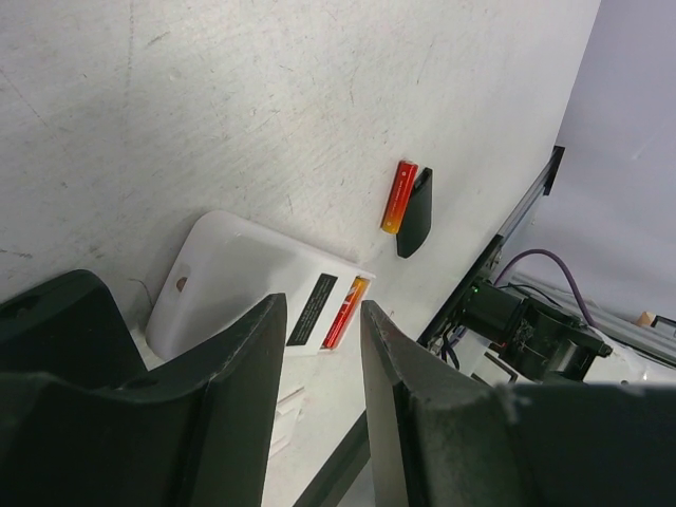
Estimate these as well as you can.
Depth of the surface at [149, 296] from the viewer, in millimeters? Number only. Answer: 137
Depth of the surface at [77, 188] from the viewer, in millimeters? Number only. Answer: 104
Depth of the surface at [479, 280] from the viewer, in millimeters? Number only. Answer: 503
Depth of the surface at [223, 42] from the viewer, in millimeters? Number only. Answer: 119
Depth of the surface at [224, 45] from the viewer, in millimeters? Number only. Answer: 120
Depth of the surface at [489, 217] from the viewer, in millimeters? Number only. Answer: 467
